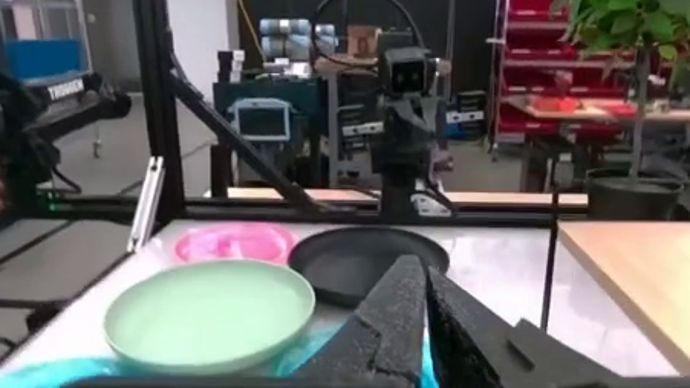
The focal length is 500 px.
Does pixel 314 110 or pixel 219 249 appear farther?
pixel 314 110

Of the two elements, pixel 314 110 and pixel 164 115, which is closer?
pixel 164 115

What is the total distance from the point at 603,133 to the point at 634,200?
8.103 feet

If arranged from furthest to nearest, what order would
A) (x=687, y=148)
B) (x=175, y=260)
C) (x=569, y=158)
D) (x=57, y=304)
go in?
1. (x=687, y=148)
2. (x=569, y=158)
3. (x=175, y=260)
4. (x=57, y=304)

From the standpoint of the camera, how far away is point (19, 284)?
2.34 meters

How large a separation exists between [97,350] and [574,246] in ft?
1.40

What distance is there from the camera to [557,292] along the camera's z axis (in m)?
0.56

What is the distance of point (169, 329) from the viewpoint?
0.50m

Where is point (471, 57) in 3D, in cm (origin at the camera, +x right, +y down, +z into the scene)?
(94.3, -101.4, 361.8)

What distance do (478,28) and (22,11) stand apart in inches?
127.43

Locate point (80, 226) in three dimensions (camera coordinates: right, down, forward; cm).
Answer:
(-155.8, 19.4, 299.6)

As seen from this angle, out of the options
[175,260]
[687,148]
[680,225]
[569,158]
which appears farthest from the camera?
[687,148]

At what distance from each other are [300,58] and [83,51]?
199.5cm

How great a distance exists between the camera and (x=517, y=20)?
11.255ft

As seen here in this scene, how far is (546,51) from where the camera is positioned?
11.282 feet

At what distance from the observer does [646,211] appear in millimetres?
598

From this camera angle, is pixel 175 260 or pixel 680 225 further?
pixel 175 260

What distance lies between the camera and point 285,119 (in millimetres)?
2616

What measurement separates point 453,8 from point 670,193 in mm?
3338

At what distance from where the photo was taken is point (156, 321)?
1.645 feet

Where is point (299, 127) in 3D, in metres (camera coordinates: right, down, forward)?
(-0.248, -0.366, 2.745)

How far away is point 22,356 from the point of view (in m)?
0.46

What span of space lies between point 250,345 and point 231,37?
3971 mm
